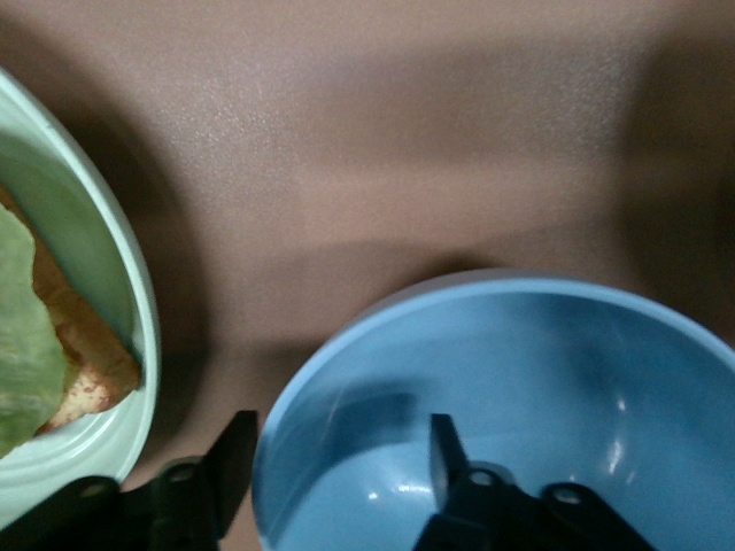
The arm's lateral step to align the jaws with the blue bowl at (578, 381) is 3.2 inches to the right.
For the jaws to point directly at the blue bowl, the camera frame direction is up.
